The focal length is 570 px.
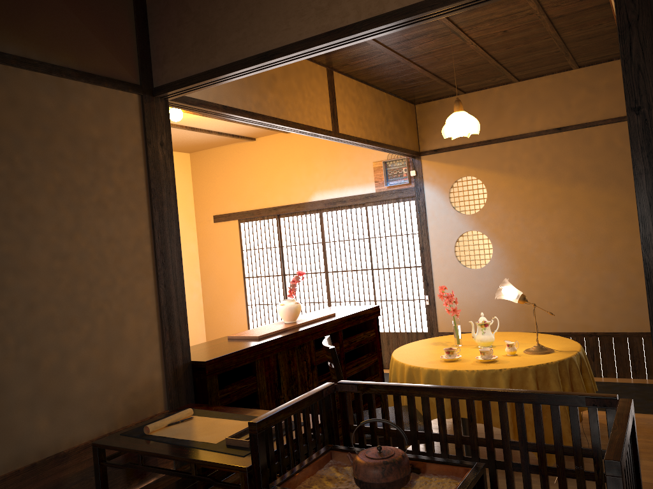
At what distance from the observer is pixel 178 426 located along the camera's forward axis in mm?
2590

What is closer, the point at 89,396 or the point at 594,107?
the point at 89,396

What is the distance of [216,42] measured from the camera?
9.39 ft

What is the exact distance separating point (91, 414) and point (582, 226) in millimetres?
4747

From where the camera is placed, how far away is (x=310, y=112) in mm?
4495

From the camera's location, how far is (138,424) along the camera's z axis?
8.84 feet

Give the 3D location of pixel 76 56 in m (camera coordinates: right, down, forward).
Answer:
(-1.20, -0.83, 2.72)

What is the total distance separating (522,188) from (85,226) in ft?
14.8

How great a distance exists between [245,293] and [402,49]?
4383mm

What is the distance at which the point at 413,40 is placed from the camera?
14.2ft

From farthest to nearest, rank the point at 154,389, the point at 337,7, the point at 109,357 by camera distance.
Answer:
the point at 154,389, the point at 109,357, the point at 337,7

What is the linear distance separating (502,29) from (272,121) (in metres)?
1.89

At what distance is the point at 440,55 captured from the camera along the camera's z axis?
476 centimetres

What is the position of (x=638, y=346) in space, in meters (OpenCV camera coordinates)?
(2.95, 1.11, 5.33)

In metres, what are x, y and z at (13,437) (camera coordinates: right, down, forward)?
(-1.27, 0.85, 2.30)

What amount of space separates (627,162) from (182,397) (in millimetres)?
4559

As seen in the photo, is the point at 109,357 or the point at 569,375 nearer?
the point at 109,357

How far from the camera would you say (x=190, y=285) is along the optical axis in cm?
805

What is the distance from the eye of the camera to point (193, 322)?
316 inches

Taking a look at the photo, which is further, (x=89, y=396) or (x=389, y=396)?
(x=389, y=396)

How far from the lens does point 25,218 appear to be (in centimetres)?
243

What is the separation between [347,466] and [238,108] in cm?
240

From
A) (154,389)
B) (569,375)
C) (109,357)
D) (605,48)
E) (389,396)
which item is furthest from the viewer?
(605,48)
